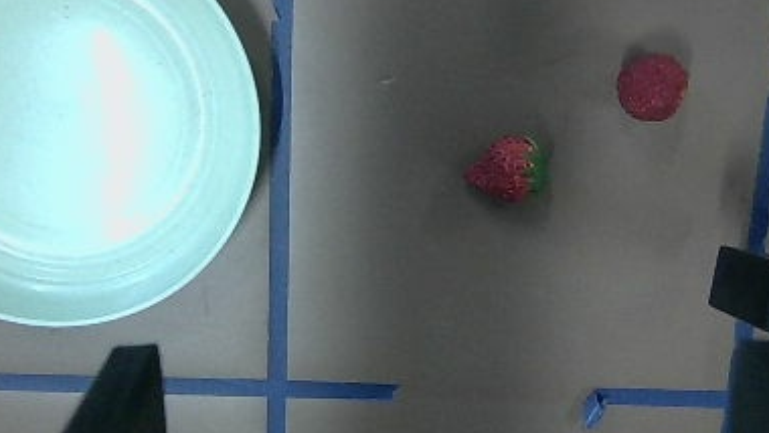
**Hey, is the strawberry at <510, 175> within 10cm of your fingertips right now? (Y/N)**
N

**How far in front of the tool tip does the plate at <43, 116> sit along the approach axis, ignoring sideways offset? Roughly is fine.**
29cm

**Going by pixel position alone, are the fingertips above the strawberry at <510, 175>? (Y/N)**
N

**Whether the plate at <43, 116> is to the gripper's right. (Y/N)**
N

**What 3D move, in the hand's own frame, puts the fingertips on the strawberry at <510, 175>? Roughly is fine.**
right: 4cm, then down: 3cm, then forward: 27cm

